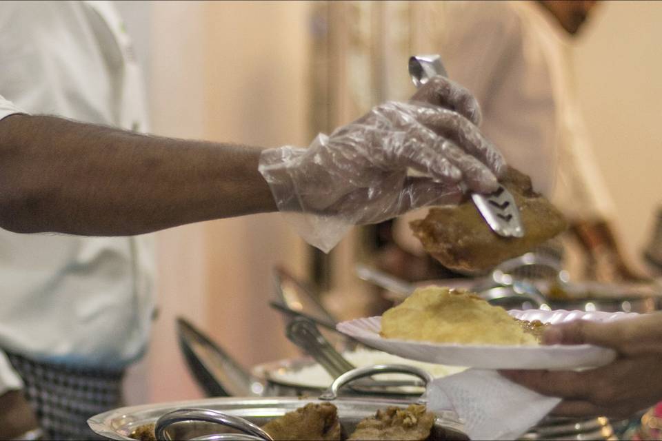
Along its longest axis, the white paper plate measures 21.9 cm.
